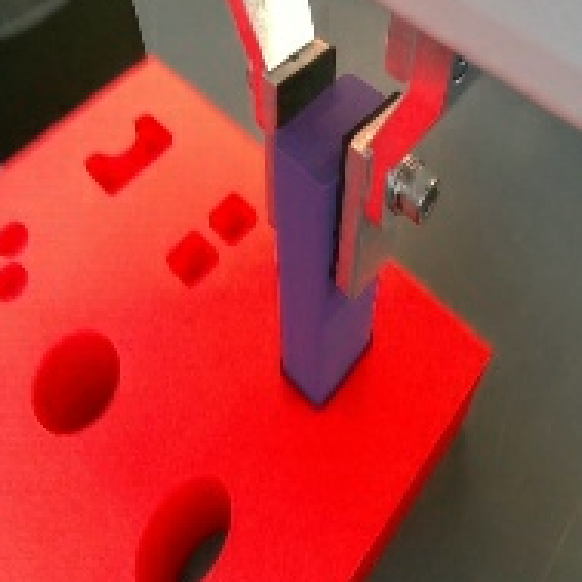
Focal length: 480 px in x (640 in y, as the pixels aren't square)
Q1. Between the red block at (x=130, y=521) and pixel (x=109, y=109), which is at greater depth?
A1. Pixel (x=109, y=109) sits farther back.

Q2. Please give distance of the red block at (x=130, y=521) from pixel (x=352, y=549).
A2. Approximately 8 centimetres.

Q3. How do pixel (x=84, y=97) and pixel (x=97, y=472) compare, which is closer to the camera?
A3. That's pixel (x=97, y=472).

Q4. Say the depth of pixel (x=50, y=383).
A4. The camera is 20 centimetres from pixel (x=50, y=383).

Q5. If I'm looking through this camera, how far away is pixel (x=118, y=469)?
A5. Around 17 centimetres.

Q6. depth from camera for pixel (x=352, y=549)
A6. About 16 centimetres from the camera.

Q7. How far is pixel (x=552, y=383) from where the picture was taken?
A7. About 24 centimetres from the camera.

